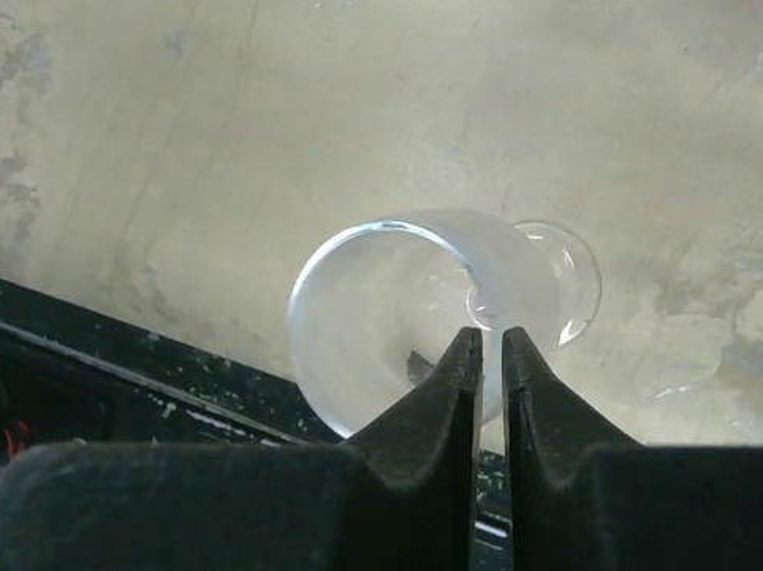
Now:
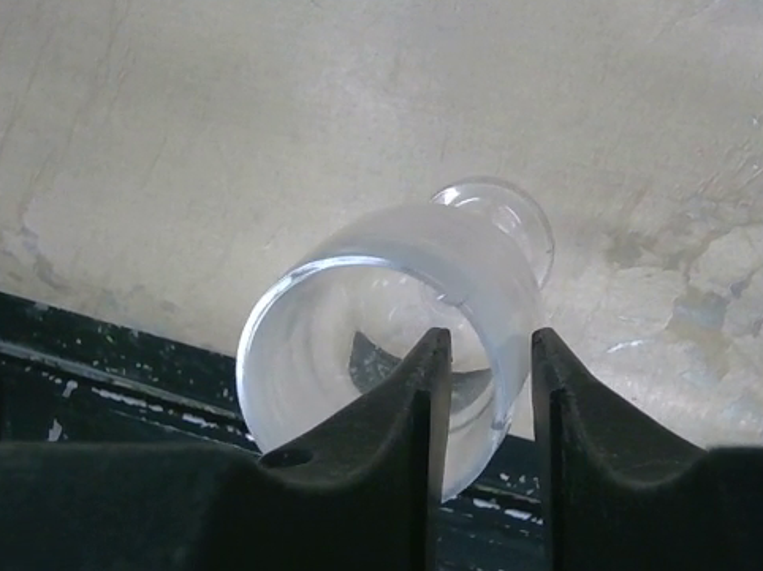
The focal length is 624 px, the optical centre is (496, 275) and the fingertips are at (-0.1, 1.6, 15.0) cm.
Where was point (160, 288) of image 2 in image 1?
[252, 322]
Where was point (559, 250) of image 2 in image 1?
[609, 296]
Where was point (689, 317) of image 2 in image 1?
[737, 364]
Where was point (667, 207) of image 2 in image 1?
[713, 257]
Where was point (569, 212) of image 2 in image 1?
[619, 260]
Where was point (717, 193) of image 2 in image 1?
out of view
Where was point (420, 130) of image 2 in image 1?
[484, 185]
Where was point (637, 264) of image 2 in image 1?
[684, 311]
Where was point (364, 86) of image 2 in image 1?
[438, 146]
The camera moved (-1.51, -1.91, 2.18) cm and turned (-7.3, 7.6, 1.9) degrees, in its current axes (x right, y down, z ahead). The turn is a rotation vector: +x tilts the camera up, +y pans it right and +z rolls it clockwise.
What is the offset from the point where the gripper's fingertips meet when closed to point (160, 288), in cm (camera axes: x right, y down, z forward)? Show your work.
Match in image 1: (252, 322)
Lens distortion: small
Without the rotation = (252, 322) rotated by (7.3, -7.6, -1.9) degrees = (152, 253)
Parallax in y = 253 - 288 = -35 px
Pixels from centre = 253 - 275 = -22 px
Depth = (focal length · move down - pixels from centre · move ahead) / parallax = (624 · (-1.91) - (-22) · 2.18) / (-35) = (-1191.84 - (-47.96)) / (-35) = -1143.88 / (-35) = 32.7 cm
Right of the camera = (x - centre x) · depth / focal length = (160 - 496) · 32.7 / 624 = -17.6 cm
Down from the camera = (y - centre y) · depth / focal length = (288 - 275) · 32.7 / 624 = 0.7 cm
Offset = (right, down, depth) - fingertips = (-17.6, 0.7, 32.7) - (-0.1, 1.6, 15.0) = (-17.5, -0.9, 17.7) cm
Would closing now pinch that exact spot? no
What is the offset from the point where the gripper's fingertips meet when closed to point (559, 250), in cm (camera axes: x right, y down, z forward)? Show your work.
Match in image 1: (609, 296)
Lens distortion: small
Without the rotation = (609, 296) rotated by (7.3, -7.6, -1.9) degrees = (525, 214)
Parallax in y = 214 - 250 = -36 px
Pixels from centre = 214 - 275 = -61 px
Depth = (focal length · move down - pixels from centre · move ahead) / parallax = (624 · (-1.91) - (-61) · 2.18) / (-36) = (-1191.84 - (-132.98)) / (-36) = -1058.86 / (-36) = 29.4 cm
Right of the camera = (x - centre x) · depth / focal length = (559 - 496) · 29.4 / 624 = 3.0 cm
Down from the camera = (y - centre y) · depth / focal length = (250 - 275) · 29.4 / 624 = -1.2 cm
Offset = (right, down, depth) - fingertips = (3.0, -1.2, 29.4) - (-0.1, 1.6, 15.0) = (3.1, -2.8, 14.4) cm
Would closing now pinch that exact spot? no
